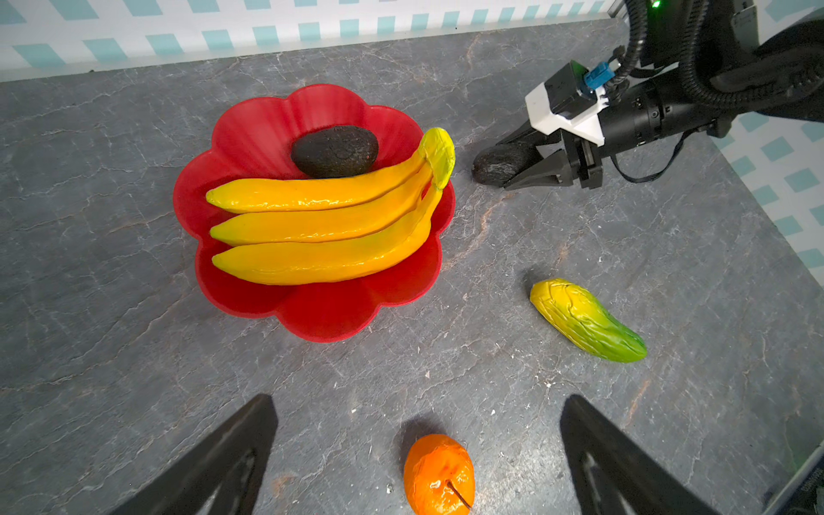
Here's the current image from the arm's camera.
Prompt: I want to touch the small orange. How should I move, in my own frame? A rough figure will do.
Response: Right 2 cm, down 17 cm, forward 7 cm

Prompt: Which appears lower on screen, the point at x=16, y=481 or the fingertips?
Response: The point at x=16, y=481

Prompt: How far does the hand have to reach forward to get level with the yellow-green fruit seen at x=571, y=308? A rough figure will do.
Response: 18 cm

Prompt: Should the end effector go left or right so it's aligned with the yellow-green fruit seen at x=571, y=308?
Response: Right

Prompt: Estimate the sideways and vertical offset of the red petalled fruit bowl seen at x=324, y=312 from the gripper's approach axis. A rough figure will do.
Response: Left 8 cm, down 7 cm

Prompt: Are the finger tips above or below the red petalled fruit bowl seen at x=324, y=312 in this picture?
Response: Below

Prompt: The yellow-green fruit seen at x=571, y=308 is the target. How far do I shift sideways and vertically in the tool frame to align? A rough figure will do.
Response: Right 17 cm, down 10 cm

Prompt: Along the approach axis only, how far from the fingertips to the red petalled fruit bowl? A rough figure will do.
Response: 15 cm

